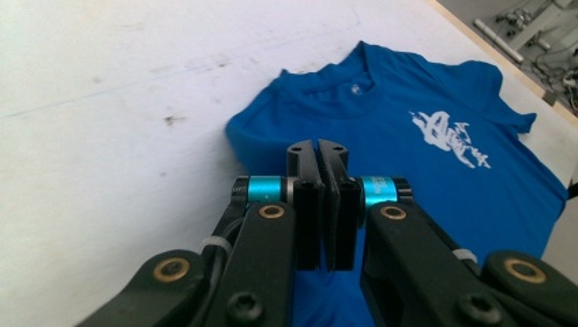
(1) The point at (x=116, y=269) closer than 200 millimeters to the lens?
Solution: yes
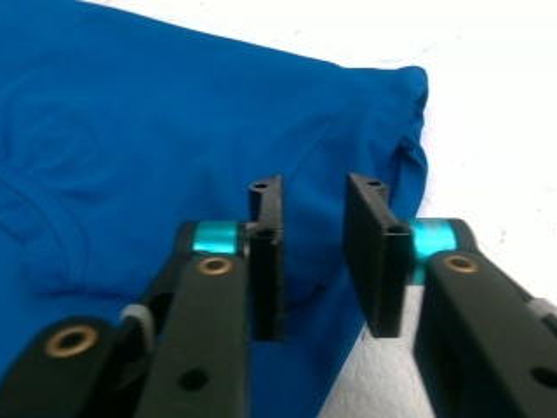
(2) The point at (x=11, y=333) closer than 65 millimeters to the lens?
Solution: no
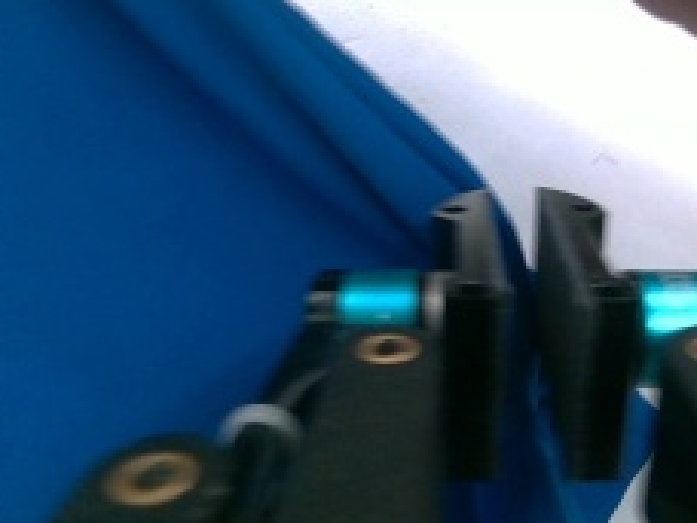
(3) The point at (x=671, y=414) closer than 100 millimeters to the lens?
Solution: yes
